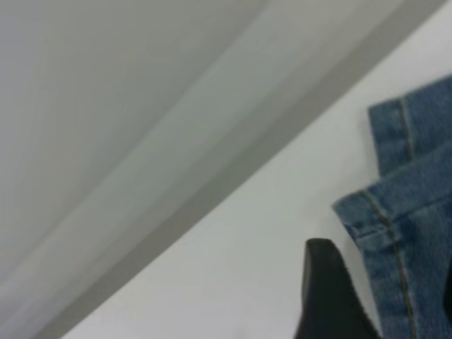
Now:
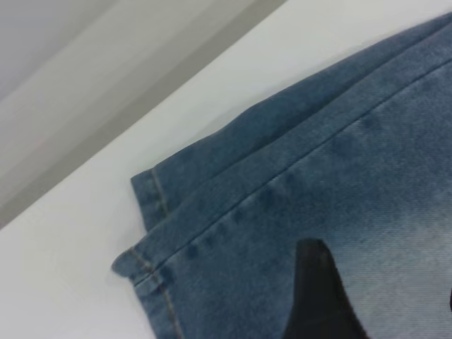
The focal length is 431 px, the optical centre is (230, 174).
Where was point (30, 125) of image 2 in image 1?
[212, 116]
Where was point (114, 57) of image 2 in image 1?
[301, 32]
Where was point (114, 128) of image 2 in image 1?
[304, 111]
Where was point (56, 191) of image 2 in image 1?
[244, 184]
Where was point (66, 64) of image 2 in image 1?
[248, 47]
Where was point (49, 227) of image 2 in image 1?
[239, 224]
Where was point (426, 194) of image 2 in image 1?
out of view
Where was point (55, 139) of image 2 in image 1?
[238, 130]
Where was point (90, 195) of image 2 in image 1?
[284, 187]
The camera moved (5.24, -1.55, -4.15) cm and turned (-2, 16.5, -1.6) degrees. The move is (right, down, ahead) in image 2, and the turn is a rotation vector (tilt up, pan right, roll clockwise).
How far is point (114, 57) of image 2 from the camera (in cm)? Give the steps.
Match in image 1: (301, 32)
Lens distortion: small
Without the rotation = (301, 32) rotated by (2, -16.5, 1.6) degrees = (180, 16)
Disparity in x = 180 - 114 = 66 px
Pixels from centre = 180 - 230 = -50 px
Depth = (focal length · move right - pixels from centre · move ahead) / disparity = (431 · 5.24 - (-50) · (-4.15)) / 66 = (2258.44 - 207.5) / 66 = 2050.94 / 66 = 31.1 cm
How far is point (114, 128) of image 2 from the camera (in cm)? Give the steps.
Match in image 1: (304, 111)
Lens distortion: small
Without the rotation = (304, 111) rotated by (2, -16.5, 1.6) degrees = (181, 96)
Disparity in x = 181 - 114 = 67 px
Pixels from centre = 181 - 230 = -49 px
Depth = (focal length · move right - pixels from centre · move ahead) / disparity = (431 · 5.24 - (-49) · (-4.15)) / 67 = (2258.44 - 203.35) / 67 = 2055.09 / 67 = 30.7 cm
